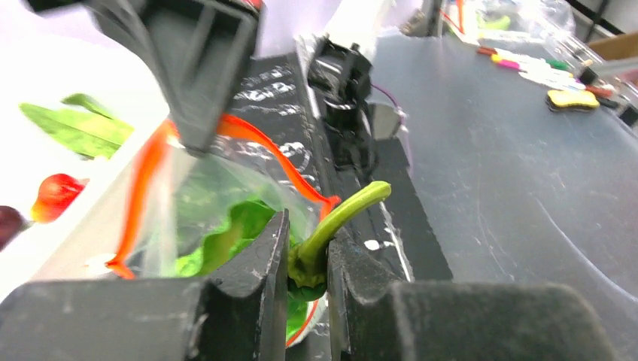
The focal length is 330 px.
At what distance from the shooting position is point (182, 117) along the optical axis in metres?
0.168

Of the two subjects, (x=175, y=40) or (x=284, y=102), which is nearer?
(x=175, y=40)

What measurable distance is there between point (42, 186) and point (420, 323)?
0.567m

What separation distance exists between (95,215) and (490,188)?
1.652 feet

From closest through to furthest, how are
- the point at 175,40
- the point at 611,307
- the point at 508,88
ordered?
the point at 175,40, the point at 611,307, the point at 508,88

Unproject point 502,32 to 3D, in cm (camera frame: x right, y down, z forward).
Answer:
(40.5, -32.3, 68.7)

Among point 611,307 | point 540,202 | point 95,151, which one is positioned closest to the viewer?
point 611,307

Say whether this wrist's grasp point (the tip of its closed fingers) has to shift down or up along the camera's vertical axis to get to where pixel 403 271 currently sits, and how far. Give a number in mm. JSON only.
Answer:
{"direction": "down", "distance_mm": 91}

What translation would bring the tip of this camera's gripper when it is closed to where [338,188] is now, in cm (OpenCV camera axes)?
(3.9, -1.2, 33.6)

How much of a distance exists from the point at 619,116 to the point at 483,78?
0.222 meters

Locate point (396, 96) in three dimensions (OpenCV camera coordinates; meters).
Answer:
(0.155, -0.161, 0.601)

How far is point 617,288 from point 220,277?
0.495 m

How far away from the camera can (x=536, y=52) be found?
65.4 cm

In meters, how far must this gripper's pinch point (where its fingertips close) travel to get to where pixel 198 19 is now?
0.134

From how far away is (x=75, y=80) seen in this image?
54.5 cm

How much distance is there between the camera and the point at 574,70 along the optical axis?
613 mm

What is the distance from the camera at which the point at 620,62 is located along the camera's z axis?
0.594 metres

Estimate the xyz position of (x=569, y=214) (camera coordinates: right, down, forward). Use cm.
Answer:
(35.1, 4.3, 44.0)

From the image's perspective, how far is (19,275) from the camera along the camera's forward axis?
27.2 cm

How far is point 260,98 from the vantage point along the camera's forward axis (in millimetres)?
616

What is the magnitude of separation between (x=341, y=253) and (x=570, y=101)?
2.106ft

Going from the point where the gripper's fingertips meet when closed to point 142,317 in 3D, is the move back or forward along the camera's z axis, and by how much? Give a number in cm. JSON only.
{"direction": "back", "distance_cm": 11.8}

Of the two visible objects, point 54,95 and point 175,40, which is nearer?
point 175,40

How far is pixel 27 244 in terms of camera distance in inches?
17.73

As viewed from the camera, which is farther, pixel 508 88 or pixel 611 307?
pixel 508 88

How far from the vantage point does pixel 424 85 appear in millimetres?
616

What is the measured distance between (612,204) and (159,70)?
574mm
